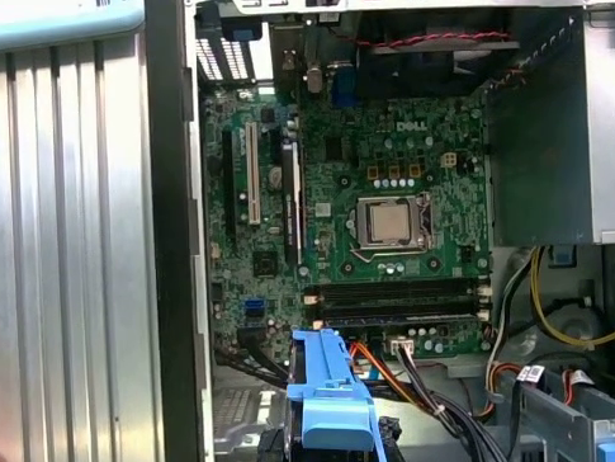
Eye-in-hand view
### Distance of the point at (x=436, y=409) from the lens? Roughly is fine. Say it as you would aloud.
Thirty-eight centimetres.

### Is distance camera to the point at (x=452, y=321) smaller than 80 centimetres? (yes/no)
Yes.

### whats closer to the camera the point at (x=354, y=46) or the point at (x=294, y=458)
The point at (x=294, y=458).

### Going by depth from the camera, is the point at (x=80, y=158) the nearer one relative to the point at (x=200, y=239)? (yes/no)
No.

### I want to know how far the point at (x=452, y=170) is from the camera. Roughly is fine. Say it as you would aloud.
Forty-five centimetres.

